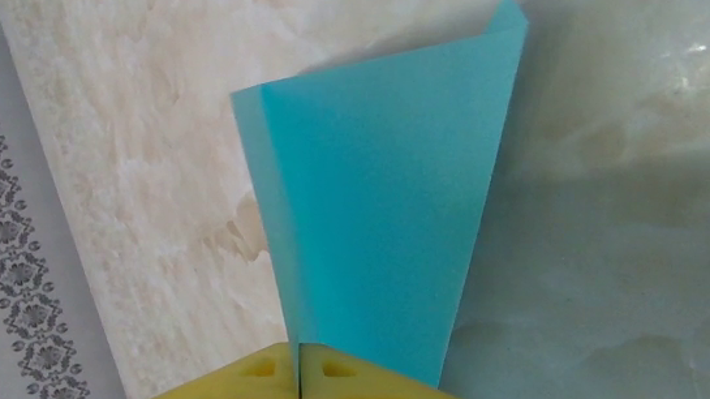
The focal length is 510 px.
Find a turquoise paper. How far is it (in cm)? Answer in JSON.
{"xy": [373, 151], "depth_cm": 13.3}
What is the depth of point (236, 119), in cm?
19.7
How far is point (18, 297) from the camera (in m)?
0.671
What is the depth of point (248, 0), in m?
0.174
